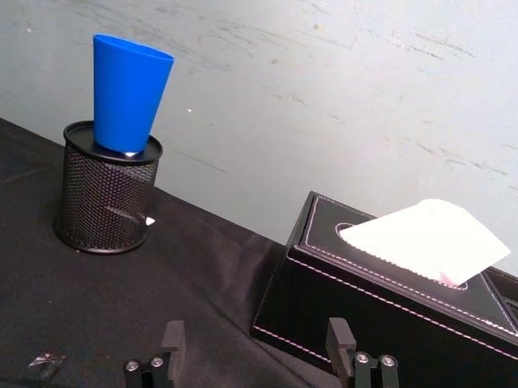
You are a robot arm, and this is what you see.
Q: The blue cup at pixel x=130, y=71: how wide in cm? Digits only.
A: 5.0
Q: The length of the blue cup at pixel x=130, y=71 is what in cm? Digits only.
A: 9.4
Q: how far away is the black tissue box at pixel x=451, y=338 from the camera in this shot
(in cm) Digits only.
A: 24.1
